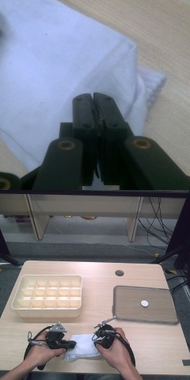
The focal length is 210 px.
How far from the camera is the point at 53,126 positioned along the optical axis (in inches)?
4.17

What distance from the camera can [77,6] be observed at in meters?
0.15

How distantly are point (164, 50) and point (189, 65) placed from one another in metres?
0.02

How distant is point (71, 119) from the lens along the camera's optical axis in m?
0.10

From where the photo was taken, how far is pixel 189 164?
12.3 centimetres

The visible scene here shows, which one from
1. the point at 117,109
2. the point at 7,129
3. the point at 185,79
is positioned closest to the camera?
the point at 117,109

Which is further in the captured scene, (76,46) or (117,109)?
(76,46)

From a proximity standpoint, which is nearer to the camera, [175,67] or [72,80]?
[72,80]

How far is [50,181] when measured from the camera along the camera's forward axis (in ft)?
0.17

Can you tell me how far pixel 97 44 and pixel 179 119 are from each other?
0.07 metres

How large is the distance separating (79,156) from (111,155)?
0.02 metres

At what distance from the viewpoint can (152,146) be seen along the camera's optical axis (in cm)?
6.9

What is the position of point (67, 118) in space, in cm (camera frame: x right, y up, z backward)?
(-1.4, -1.2, -10.5)

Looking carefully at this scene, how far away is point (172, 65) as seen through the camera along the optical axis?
13.2 cm

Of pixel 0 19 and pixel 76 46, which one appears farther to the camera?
pixel 0 19

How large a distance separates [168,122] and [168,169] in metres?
0.07

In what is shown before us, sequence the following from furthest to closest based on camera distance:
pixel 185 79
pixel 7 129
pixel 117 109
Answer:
pixel 185 79 → pixel 7 129 → pixel 117 109

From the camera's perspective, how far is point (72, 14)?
11.6 cm

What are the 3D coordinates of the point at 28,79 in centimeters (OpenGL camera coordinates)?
(-3.7, 0.9, -11.4)

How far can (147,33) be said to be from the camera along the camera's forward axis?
13.7 centimetres

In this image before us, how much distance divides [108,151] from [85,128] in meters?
0.01

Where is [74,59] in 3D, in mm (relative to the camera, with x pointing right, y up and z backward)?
(-11, 19, -111)

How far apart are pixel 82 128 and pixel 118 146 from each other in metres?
0.01
